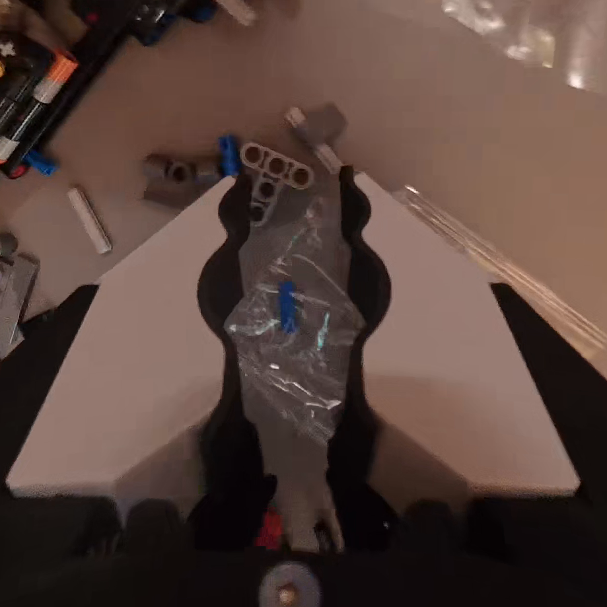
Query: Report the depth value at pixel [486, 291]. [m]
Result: 0.093
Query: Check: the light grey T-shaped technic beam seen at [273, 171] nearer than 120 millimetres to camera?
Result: No.
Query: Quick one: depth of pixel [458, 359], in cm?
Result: 8.1
